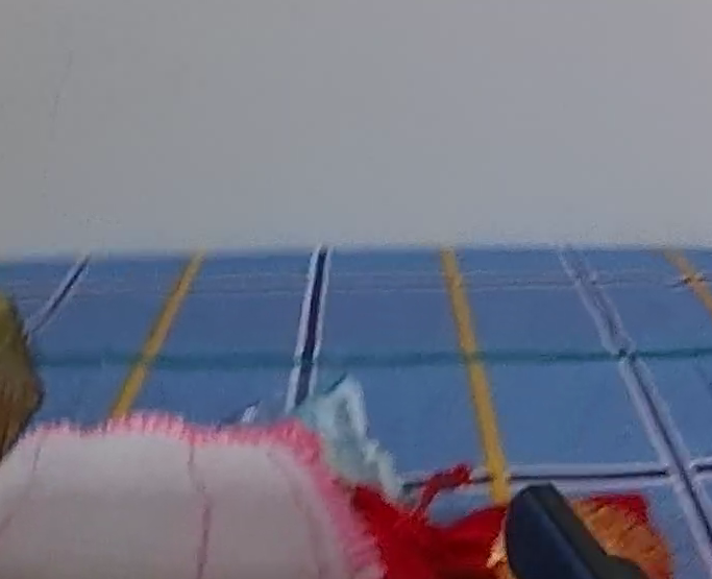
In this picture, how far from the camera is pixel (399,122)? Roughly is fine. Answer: 16 inches
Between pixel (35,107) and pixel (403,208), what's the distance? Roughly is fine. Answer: 10 inches
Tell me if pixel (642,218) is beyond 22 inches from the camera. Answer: no
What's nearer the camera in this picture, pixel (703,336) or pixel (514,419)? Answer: pixel (514,419)
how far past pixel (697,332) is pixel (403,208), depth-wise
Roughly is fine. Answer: 4 inches
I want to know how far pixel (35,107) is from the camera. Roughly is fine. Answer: 14 inches
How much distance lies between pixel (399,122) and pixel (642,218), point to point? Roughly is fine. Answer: 7 inches
